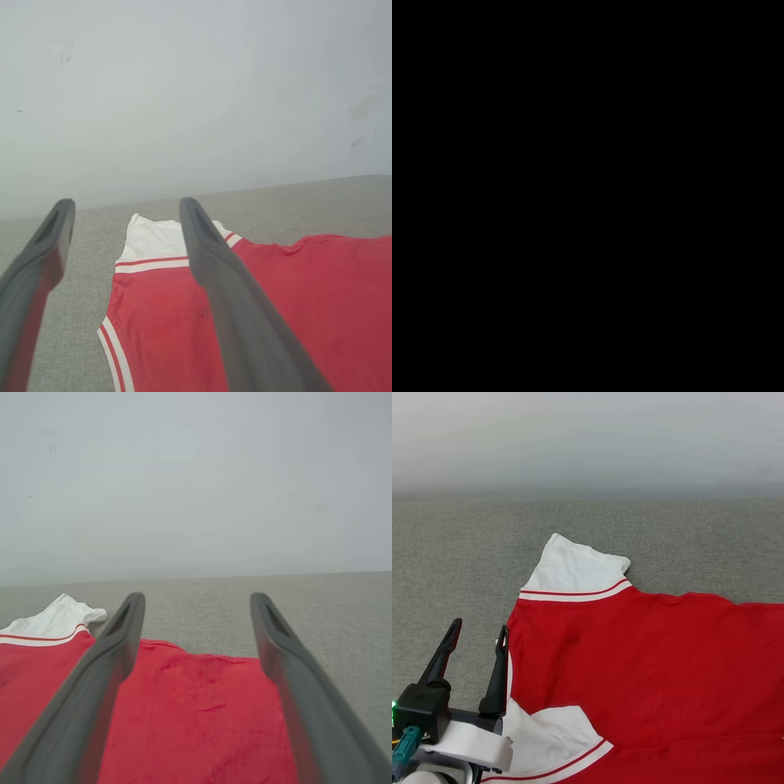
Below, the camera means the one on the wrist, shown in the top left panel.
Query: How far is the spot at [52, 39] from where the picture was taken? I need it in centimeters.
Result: 44.6 cm, roughly.
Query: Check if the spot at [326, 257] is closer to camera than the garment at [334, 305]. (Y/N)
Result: N
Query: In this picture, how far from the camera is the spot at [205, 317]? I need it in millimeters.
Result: Around 262 mm.
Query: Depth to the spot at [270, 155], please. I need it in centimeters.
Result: Somewhere near 74.1 cm.
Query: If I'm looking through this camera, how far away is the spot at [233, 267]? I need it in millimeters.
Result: The camera is 77 mm from the spot at [233, 267].
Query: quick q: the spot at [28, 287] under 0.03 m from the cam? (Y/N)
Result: N
